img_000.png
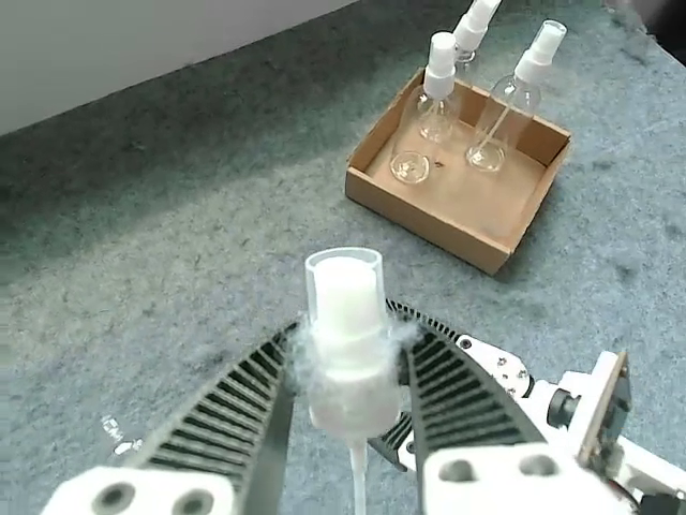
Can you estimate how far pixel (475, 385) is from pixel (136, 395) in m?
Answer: 0.322 m
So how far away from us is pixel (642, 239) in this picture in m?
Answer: 0.451 m
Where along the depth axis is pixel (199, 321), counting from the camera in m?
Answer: 0.384 m
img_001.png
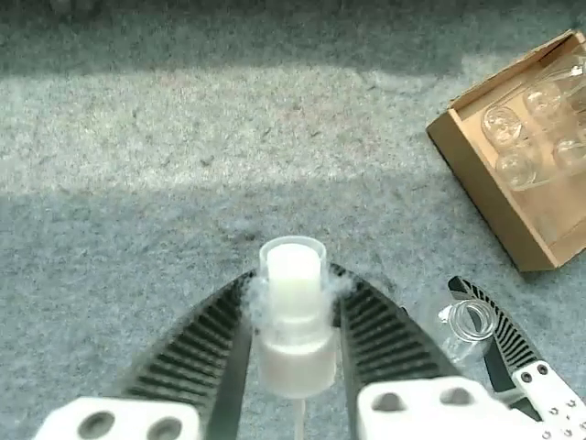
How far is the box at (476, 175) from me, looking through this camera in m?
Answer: 0.339 m
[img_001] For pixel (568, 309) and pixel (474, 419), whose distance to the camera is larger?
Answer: pixel (568, 309)
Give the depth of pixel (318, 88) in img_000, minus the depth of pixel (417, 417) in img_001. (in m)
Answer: 0.434 m
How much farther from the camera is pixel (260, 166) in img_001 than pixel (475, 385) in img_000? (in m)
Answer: 0.239 m
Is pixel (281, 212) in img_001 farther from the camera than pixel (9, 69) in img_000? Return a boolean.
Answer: false
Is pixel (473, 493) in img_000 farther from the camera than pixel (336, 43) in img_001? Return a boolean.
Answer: false
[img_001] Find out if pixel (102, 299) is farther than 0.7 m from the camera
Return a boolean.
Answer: false
